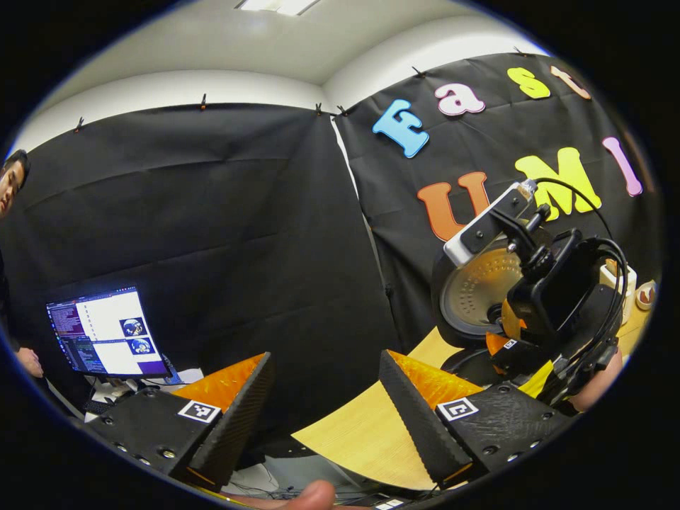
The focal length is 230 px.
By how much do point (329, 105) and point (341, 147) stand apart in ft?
3.27

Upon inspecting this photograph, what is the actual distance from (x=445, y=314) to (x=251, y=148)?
0.92 meters

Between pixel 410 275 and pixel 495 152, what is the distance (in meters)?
0.75

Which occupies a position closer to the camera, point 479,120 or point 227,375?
point 227,375

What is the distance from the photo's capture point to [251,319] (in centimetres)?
76.0

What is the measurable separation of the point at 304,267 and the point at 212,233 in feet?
1.30

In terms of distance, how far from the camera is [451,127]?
29.80 inches

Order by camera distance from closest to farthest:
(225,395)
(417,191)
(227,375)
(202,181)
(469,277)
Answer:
(225,395)
(227,375)
(469,277)
(202,181)
(417,191)

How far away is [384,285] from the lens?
1140mm

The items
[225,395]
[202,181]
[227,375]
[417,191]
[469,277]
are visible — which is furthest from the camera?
[417,191]

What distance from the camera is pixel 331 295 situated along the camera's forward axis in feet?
3.15

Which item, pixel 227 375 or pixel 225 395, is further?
pixel 227 375

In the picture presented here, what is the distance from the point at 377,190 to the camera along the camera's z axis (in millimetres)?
1059

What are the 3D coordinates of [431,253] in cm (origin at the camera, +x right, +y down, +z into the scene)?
(39.5, -0.6, 92.6)

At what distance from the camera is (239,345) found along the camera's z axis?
71.9 centimetres

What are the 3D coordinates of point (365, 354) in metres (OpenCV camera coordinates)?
(0.133, 0.559, 1.019)

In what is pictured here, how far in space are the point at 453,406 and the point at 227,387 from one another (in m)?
0.11

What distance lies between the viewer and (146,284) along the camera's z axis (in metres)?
0.53

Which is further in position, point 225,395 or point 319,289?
point 319,289

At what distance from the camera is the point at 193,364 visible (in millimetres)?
605

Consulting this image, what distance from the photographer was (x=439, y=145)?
81.9 cm

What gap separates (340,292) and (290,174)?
0.63 meters

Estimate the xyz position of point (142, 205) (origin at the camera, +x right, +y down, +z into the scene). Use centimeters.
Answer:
(-64.1, -18.7, 51.2)
